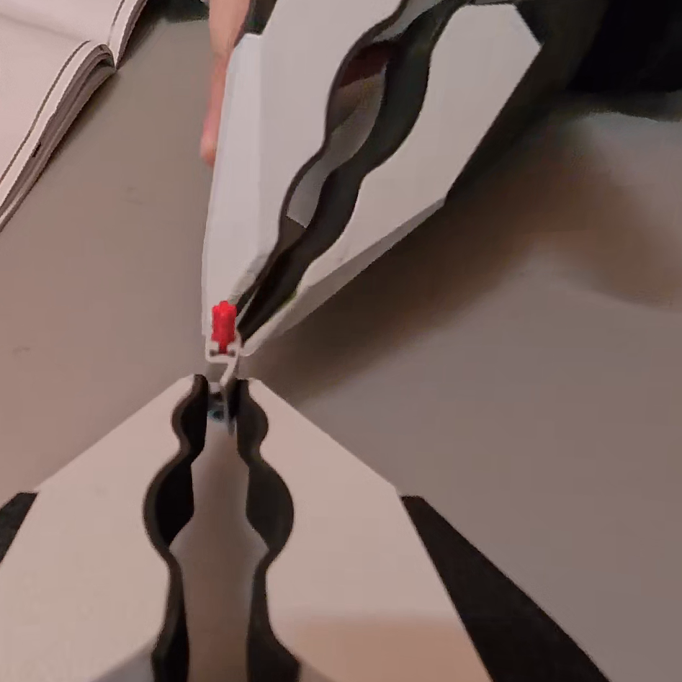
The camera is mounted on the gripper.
<question>Camera distance of the point at [33, 438] (mm)?</question>
<answer>156</answer>
<question>hey which is further back, the point at [331, 19] or the point at [546, 335]</question>
<answer>point at [546, 335]</answer>
<question>what is distance of the point at [367, 160] to the camera
[mm]</question>
<answer>156</answer>
<question>depth from camera for the point at [178, 606]
[mm]</question>
<answer>69</answer>
<question>Along the viewing direction, how far away is the point at [82, 8] (mm)?</question>
<answer>257</answer>
<question>Judging from the image, how far is the point at [367, 160] from the point at [546, 335] (mm)?</question>
<answer>104</answer>
<question>Quick one: depth of the point at [176, 305] (mm)?</question>
<answer>197</answer>
